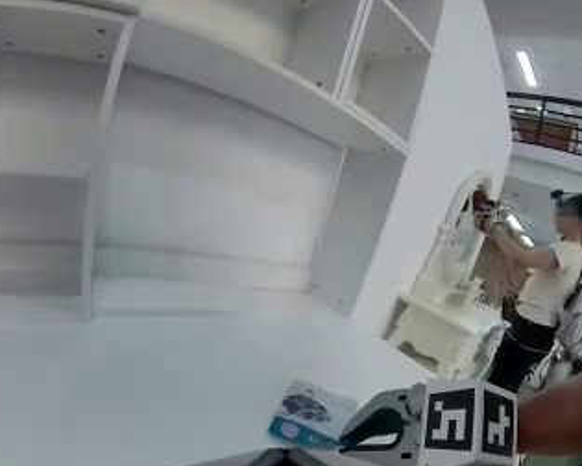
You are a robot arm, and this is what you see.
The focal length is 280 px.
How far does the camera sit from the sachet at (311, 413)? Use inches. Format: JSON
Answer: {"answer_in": 13.3}
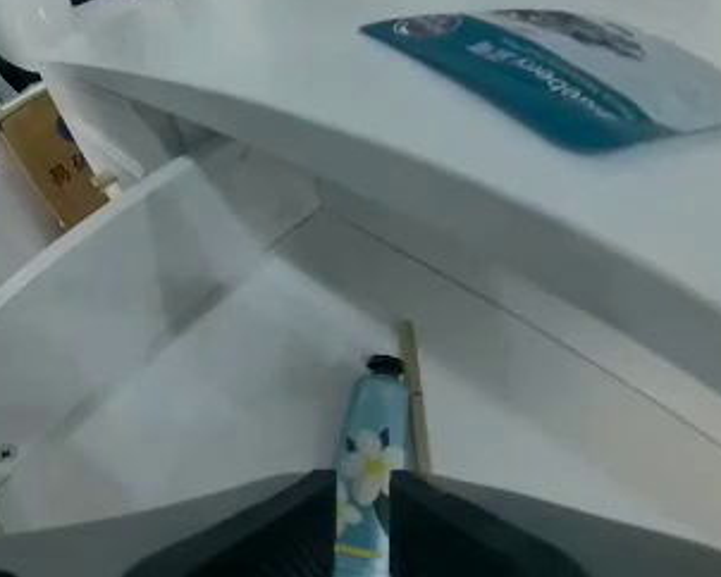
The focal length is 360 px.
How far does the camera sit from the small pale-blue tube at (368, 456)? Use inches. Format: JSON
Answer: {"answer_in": 5.3}
